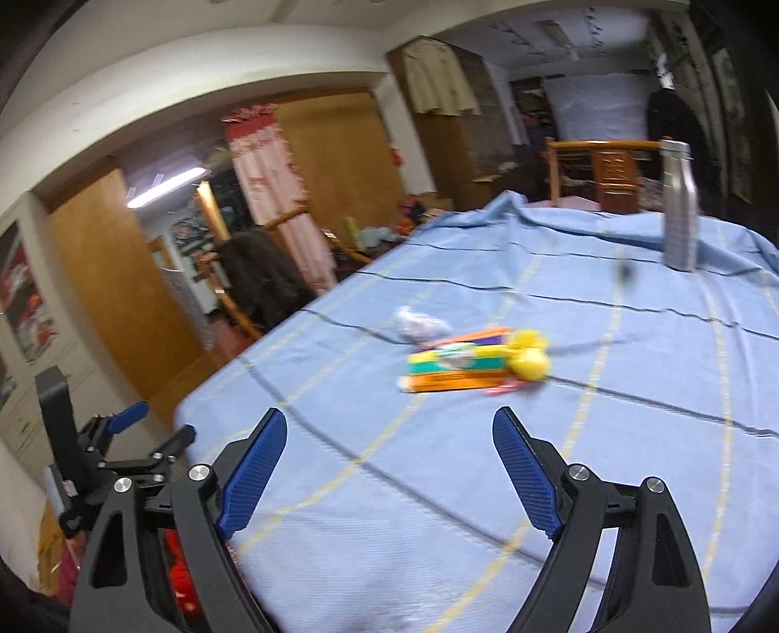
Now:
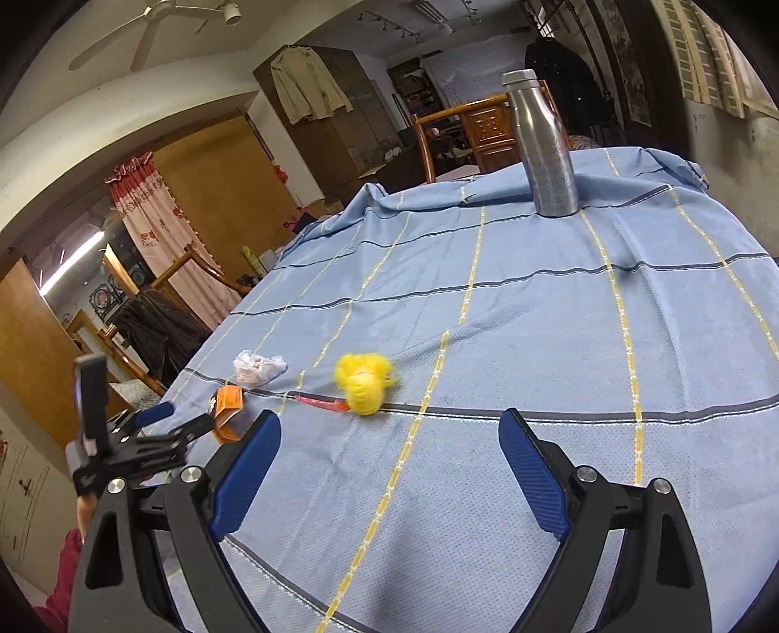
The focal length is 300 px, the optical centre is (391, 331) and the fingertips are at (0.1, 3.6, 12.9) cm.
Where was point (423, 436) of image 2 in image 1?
[596, 407]
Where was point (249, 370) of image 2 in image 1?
[420, 324]
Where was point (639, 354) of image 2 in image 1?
[731, 384]
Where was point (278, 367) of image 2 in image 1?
[443, 329]
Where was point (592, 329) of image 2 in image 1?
[703, 360]
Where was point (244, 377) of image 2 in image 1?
[412, 328]
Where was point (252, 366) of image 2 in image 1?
[422, 321]
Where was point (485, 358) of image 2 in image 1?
[636, 361]
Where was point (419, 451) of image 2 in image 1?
[594, 418]
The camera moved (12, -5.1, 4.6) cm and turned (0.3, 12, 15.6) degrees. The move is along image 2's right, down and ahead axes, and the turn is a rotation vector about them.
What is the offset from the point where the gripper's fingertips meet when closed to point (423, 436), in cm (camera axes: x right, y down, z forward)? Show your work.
Same point in image 1: (596, 407)
Lens distortion: too large to triangulate
Depth by eye ≈ 20.4 cm
Right of the camera ≈ 2.3 cm
Down from the camera ≈ 7.4 cm
From the fingertips = (right, down, depth) − fingertips = (2.3, 7.4, 20.4) − (0.1, 3.6, 12.9) = (2.2, 3.8, 7.5) cm
Would closing now pinch that exact spot? no
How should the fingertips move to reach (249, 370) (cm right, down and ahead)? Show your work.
Same point in image 1: (420, 324)
Lens distortion: too large to triangulate
Depth by eye ≈ 31.8 cm
Right of the camera ≈ -16.5 cm
Down from the camera ≈ 4.5 cm
From the fingertips = (right, down, depth) − fingertips = (-16.5, 4.5, 31.8) − (0.1, 3.6, 12.9) = (-16.6, 0.9, 18.9) cm
Would closing now pinch that exact spot? no
